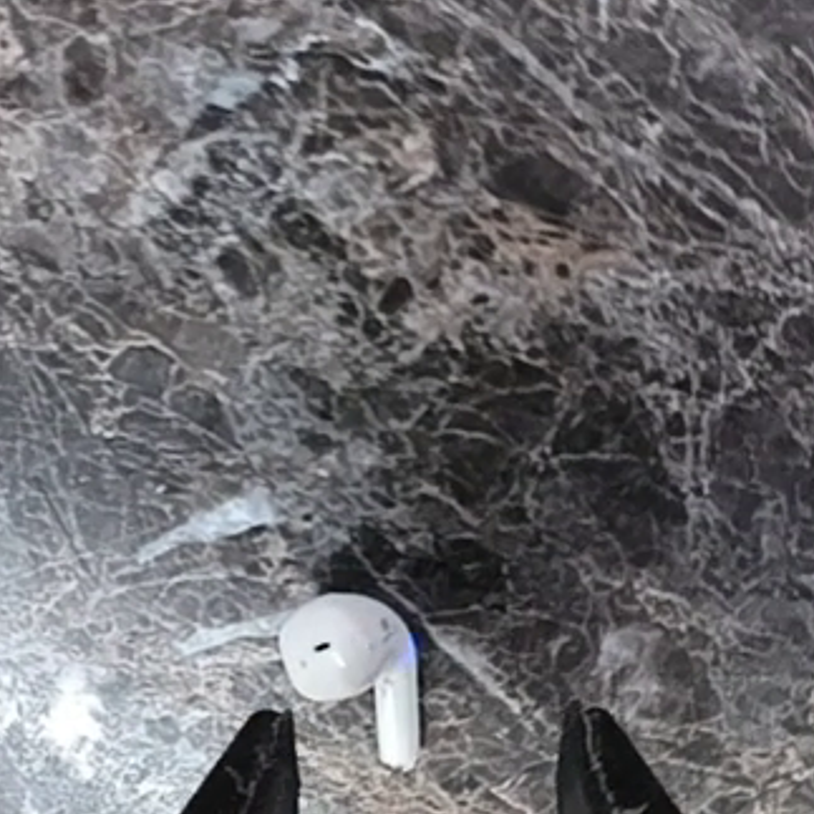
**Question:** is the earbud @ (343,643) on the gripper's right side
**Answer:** No

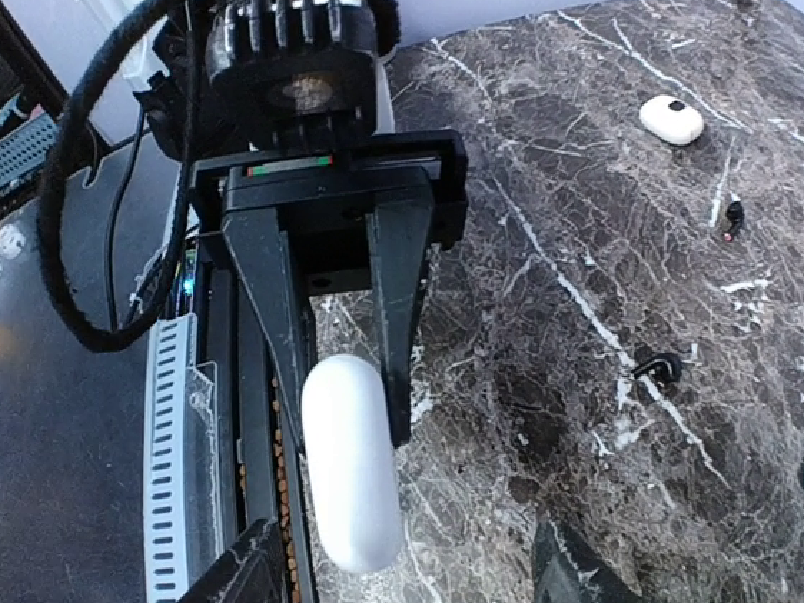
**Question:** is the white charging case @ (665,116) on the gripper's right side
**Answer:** Yes

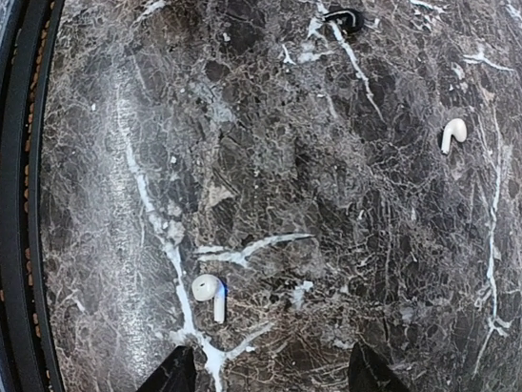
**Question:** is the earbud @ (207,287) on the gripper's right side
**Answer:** No

